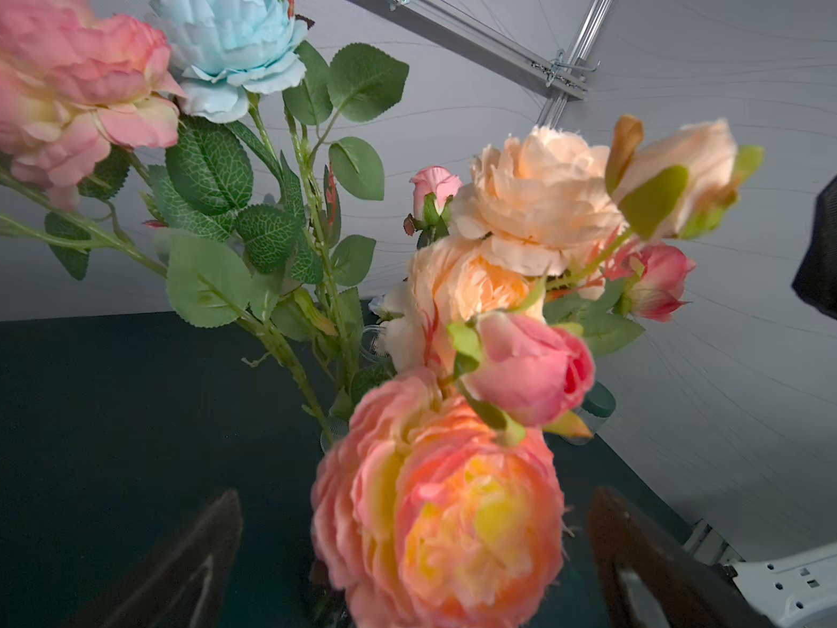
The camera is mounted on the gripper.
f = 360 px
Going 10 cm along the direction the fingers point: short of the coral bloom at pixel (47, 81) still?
No.
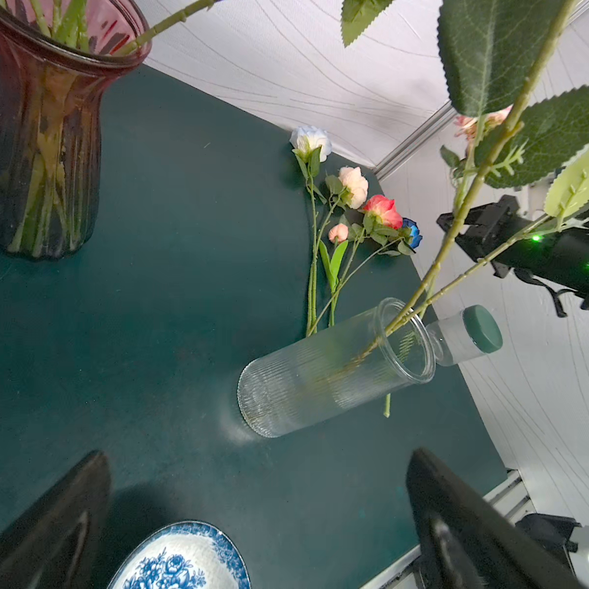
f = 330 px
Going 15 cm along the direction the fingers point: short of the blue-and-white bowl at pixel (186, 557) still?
No.
